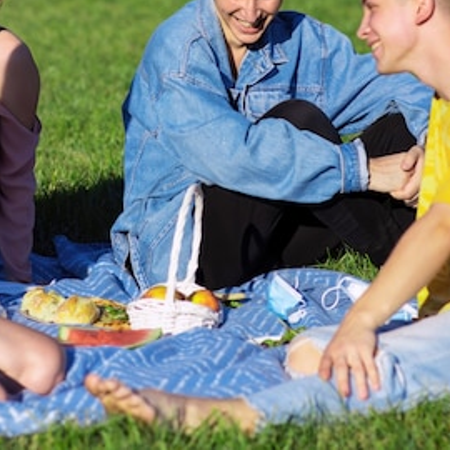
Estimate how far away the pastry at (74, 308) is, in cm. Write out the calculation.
Endpoints: (55, 312), (100, 312)
Real size ≈ 16.3 cm
Size in pixels = 100 - 55 = 45 px
Focal length ≈ 1450 px
Distance = focal length · real size / size in pixels = 1450 · 16.3 / 45 = 525.2 cm
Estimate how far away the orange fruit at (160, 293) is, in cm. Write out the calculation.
Endpoints: (140, 296), (184, 296)
Real size ≈ 16.2 cm
Size in pixels = 184 - 140 = 44 px
Distance = focal length · real size / size in pixels = 1450 · 16.2 / 44 = 533.9 cm
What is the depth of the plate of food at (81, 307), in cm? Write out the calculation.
Endpoints: (20, 301), (128, 322)
Real size ≈ 40.0 cm
Size in pixels = √((128 - 20)² + (322 - 301)²) = 110 px
Distance = focal length · real size / size in pixels = 1450 · 40.0 / 110 = 527.3 cm
